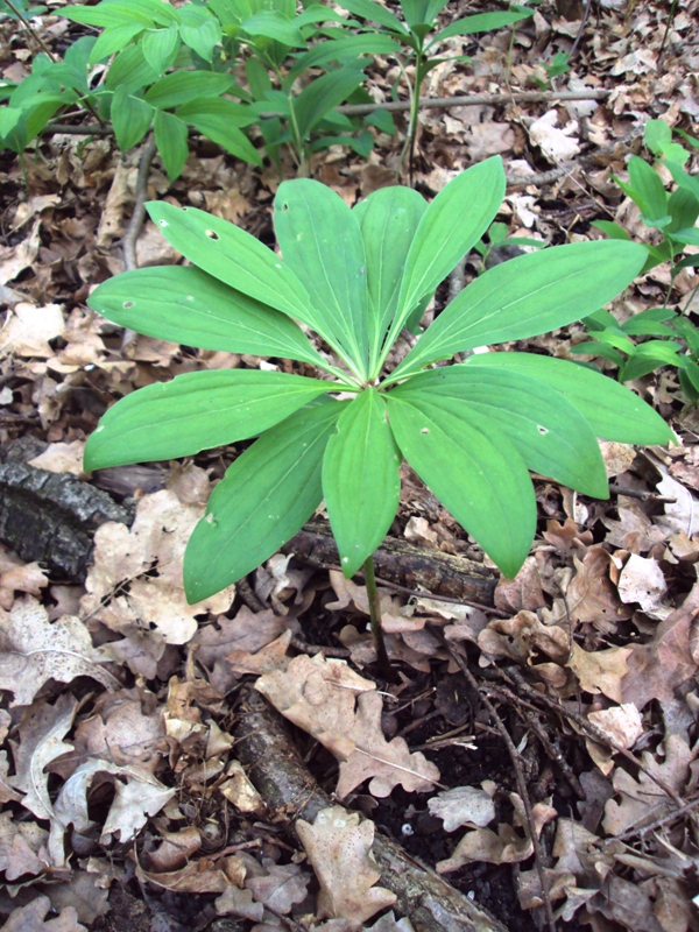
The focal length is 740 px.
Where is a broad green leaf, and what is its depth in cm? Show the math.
Pixel: (529, 298)
Endpoints: (392, 375), (643, 247)
Apparent span = sqrt((643 - 392)**2 + (375 - 247)**2) = 282 px
True span ~ 12.2 cm
Distance from the camera = focal length * true span / apparent span = 740 * 12.2 / 282 = 32.0 cm
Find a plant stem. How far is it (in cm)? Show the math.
Pixel: (376, 620)
Endpoints: (366, 558), (388, 682)
Apparent span = sqrt((388 - 366)**2 + (682 - 558)**2) = 126 px
True span ~ 6.0 cm
Distance from the camera = focal length * true span / apparent span = 740 * 6.0 / 126 = 35.2 cm
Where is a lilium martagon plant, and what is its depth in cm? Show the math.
Pixel: (355, 390)
Endpoints: (99, 423), (635, 395)
Apparent span = sqrt((635 - 99)**2 + (423 - 395)**2) = 537 px
True span ~ 22.7 cm
Distance from the camera = focal length * true span / apparent span = 740 * 22.7 / 537 = 31.3 cm
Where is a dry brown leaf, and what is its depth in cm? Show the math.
Pixel: (36, 761)
Endpoints: (47, 703), (51, 862)
Apparent span = sqrt((51 - 47)**2 + (862 - 703)**2) = 159 px
True span ~ 8.1 cm
Distance from the camera = focal length * true span / apparent span = 740 * 8.1 / 159 = 37.7 cm
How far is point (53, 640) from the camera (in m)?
0.403
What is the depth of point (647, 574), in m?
0.426
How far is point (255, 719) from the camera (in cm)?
38.2
